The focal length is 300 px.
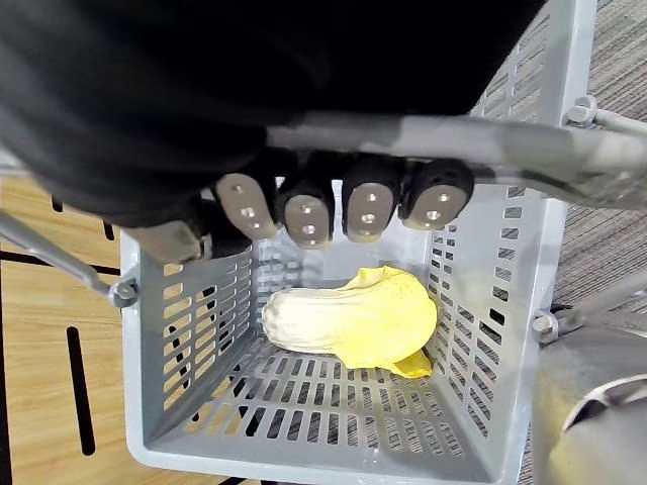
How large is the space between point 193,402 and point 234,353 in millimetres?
71

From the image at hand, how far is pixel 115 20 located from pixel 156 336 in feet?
0.698

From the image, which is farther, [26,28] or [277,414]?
[277,414]

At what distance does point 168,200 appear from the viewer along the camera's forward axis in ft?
0.219

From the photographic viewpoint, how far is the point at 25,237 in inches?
4.85

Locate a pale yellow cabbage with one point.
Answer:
[355, 318]

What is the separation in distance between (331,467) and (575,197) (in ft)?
0.705

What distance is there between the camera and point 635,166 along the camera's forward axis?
6.6 centimetres

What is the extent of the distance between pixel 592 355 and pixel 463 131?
10.6 centimetres

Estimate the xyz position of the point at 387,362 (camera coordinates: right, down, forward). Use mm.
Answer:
(72, 107, 303)

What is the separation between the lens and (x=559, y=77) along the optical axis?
0.137m

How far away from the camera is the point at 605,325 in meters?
0.127

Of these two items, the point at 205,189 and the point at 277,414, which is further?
the point at 277,414

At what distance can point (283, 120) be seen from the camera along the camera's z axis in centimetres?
6.4

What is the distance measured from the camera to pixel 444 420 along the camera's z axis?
0.249 m

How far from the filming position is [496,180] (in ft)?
0.257

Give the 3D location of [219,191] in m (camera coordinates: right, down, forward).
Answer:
(-0.024, -0.016, 0.077)

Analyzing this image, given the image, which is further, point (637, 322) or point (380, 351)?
point (380, 351)
